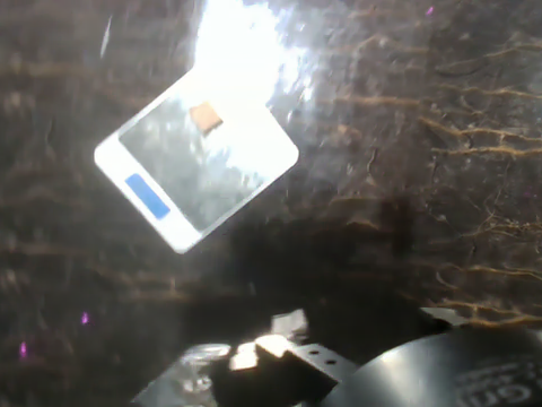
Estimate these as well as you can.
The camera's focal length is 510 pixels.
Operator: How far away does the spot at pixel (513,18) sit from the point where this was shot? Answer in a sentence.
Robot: I'd say 40.6 centimetres.
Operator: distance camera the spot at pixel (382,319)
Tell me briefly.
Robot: About 43.5 centimetres.
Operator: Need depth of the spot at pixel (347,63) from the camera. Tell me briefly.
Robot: Depth: 40.6 centimetres.
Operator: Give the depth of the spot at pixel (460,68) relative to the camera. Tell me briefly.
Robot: 41.0 centimetres, roughly.
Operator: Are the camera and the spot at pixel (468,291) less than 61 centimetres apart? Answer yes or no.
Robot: yes
